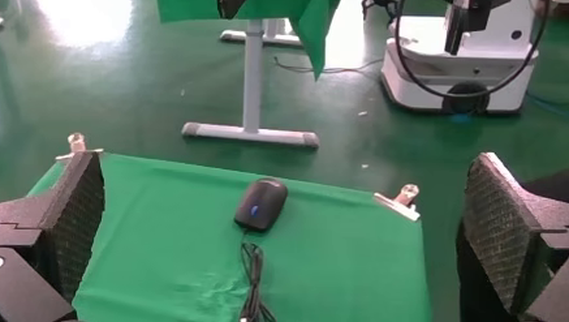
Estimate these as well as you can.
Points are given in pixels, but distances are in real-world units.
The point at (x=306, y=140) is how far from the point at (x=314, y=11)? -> ~0.766 metres
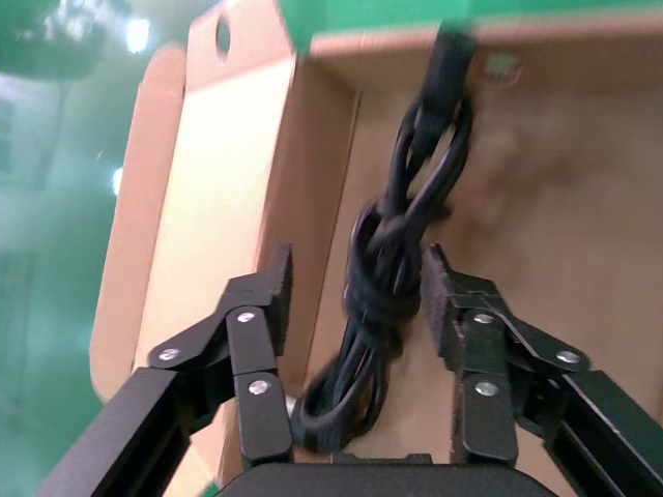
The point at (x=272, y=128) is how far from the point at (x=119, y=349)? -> ~0.232 metres
